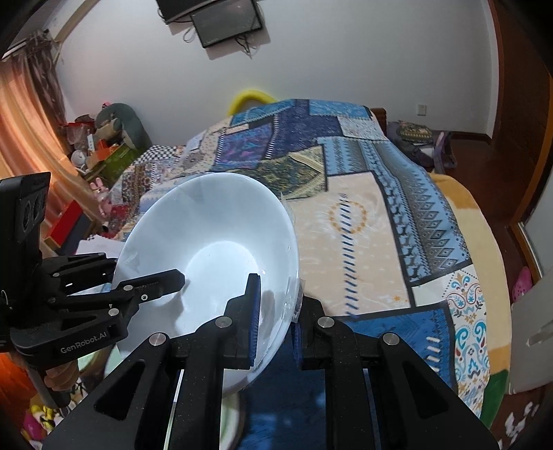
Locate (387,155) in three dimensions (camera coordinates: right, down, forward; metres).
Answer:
(0.252, -0.159, 0.392)

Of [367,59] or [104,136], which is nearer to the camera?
[367,59]

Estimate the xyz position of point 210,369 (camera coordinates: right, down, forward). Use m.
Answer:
(-0.019, 0.043, 0.054)

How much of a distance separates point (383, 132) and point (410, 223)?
0.74m

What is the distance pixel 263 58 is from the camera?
1.03 metres

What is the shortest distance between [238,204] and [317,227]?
16.8cm

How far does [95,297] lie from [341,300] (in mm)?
221

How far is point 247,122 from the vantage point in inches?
27.28

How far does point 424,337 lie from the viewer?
14.6 cm

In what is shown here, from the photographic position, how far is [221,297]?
0.463 ft

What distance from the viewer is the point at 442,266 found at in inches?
6.97

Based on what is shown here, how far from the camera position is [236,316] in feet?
0.27

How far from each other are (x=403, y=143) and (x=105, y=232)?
1.78m

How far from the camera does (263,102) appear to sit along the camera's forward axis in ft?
4.12

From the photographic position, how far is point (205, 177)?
0.477ft

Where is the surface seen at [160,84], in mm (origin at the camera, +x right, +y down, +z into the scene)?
(-804, -1062, 1138)

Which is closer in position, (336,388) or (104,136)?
(336,388)

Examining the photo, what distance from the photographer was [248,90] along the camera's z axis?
1212mm

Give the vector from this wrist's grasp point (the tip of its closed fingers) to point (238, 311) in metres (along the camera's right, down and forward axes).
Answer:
(-0.015, -0.002, -0.043)

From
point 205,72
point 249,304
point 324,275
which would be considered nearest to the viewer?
point 249,304

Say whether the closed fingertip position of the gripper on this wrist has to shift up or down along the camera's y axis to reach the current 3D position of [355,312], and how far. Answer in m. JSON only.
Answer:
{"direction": "down", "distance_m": 0.048}

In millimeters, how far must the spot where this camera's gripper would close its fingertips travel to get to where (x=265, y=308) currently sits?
14

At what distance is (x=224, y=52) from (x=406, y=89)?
4.134 ft

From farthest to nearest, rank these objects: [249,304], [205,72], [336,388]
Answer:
[205,72]
[249,304]
[336,388]

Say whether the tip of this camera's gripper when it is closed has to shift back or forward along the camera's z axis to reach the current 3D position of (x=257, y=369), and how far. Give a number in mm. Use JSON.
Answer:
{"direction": "back", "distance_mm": 55}

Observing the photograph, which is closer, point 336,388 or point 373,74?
point 336,388

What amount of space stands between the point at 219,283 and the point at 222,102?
4.920ft
